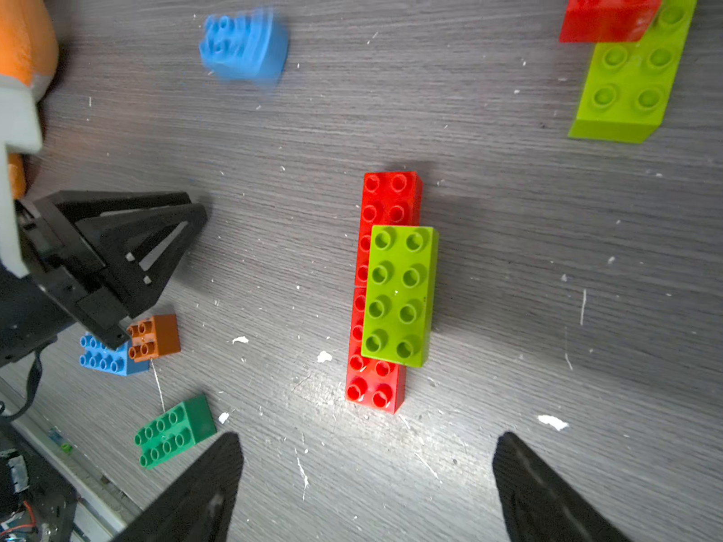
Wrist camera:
Tell me the distance between the camera and the surface at column 353, row 197. Report lengths in centimetres.
From where the picture was taken, the surface at column 353, row 197 is about 20.4 cm away.

Please report the distance between the lens and the surface at column 215, row 501. Report lengths in centimetres.
The camera depth at the surface at column 215, row 501 is 6.9 cm.

Along the viewing direction, how far away is the surface at column 448, row 479 (centimetres)?
In this image, the depth of the surface at column 448, row 479 is roughly 17.2 cm.

Report the point-to-point distance between the surface at column 448, row 479 and the surface at column 278, row 65. Report lengths in centimetres.
Straight-line distance, the surface at column 448, row 479 to the surface at column 278, row 65: 28.1 cm.

What's the distance from my viewpoint to the surface at column 135, row 231 (centimetres)?
From the viewpoint of this photo, the surface at column 135, row 231 is 21.0 cm away.

